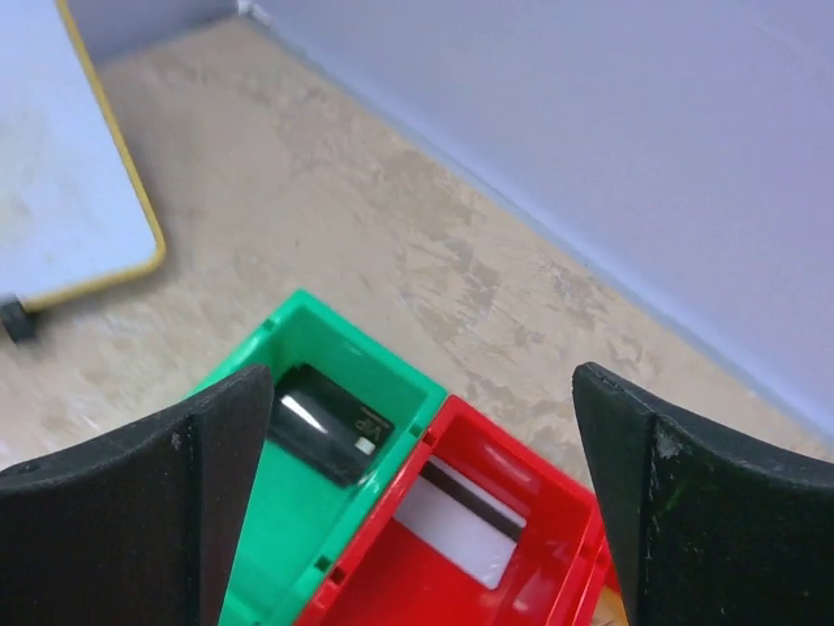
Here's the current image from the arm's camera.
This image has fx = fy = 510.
Trimming a strip off just one side edge, which side, left or right, would you crop to cut out the black card at (326, 424) but keep the silver-grey card at (461, 521)? left
Which way, right or left in the camera view, would the black card at (326, 424) need to slide to close the horizontal gap with the silver-grey card at (461, 521)? right
